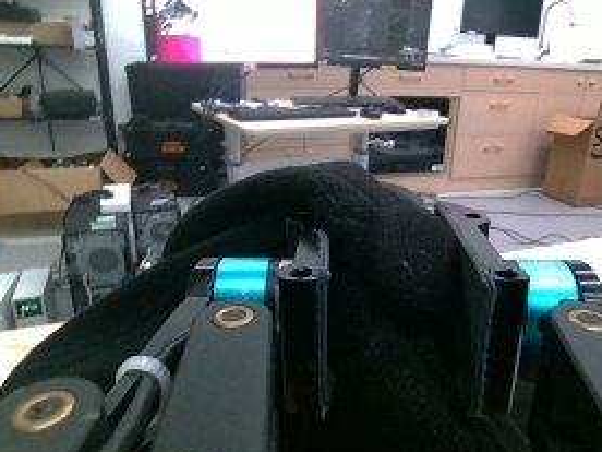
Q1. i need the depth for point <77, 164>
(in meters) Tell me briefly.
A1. Around 2.29 m.

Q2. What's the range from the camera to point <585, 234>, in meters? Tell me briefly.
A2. About 2.40 m from the camera.

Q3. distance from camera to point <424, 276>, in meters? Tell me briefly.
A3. About 0.09 m from the camera.

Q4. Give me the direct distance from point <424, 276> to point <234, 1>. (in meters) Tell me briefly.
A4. Estimated: 1.71 m.

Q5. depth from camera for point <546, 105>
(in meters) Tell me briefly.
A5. Roughly 2.99 m from the viewpoint.

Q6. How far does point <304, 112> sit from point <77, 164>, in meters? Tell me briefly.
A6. 1.26 m

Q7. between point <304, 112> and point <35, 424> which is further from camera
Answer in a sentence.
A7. Point <304, 112> is further.

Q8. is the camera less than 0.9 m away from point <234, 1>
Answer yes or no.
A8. no

